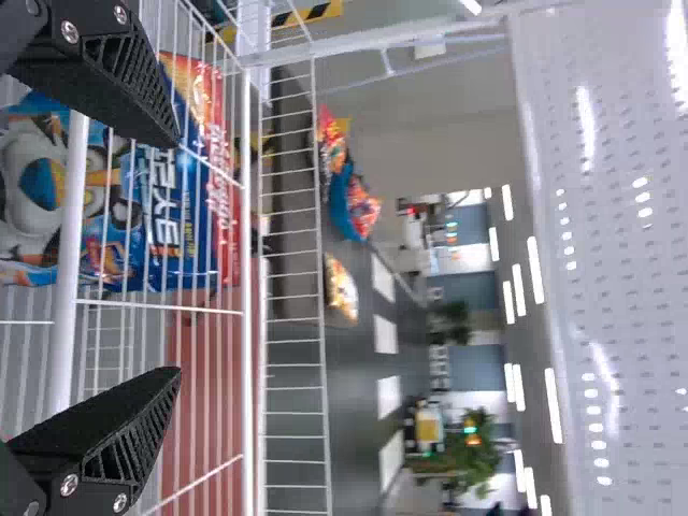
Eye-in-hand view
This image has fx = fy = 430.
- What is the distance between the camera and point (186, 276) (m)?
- 0.482 meters.
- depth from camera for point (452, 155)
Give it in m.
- 1.880 meters.
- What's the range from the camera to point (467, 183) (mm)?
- 2119 millimeters.
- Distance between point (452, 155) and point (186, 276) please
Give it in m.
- 1.609 meters.
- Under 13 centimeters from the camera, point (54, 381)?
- No.
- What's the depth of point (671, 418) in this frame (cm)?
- 37.7 centimeters.
